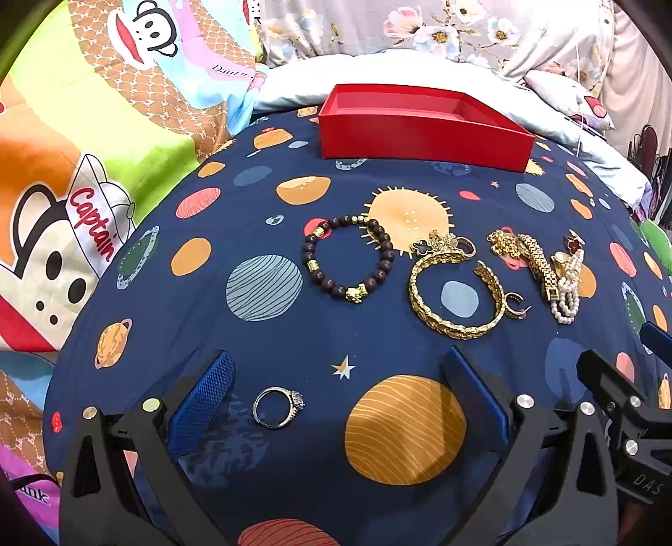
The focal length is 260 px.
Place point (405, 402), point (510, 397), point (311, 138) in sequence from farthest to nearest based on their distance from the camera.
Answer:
point (311, 138), point (405, 402), point (510, 397)

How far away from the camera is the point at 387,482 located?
0.078m

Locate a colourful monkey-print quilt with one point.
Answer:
(84,167)

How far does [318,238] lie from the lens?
0.172 metres

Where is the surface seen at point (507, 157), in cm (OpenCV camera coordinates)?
(19.0, -12.8, 21.9)

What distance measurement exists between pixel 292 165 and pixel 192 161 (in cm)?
16.3

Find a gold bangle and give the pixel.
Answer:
(455, 289)

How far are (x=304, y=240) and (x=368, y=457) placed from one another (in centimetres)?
13.5

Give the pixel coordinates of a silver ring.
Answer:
(277, 406)

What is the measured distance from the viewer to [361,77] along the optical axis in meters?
0.488

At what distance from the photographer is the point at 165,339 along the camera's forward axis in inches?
4.97

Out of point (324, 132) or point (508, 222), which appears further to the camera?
point (324, 132)

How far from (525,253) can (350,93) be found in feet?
1.290

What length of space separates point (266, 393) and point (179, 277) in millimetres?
106

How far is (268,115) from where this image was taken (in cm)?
42.0

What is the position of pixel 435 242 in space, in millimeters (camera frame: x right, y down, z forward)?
(67, -21, 164)

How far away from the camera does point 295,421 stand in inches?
3.88

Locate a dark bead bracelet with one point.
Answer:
(348, 262)

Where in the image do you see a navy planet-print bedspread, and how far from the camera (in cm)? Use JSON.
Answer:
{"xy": [261, 336], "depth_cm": 12.8}

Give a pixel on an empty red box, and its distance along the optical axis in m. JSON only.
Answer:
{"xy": [424, 125], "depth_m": 0.211}

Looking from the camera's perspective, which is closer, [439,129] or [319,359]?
[319,359]

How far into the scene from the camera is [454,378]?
0.317ft

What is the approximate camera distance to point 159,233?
19.4cm
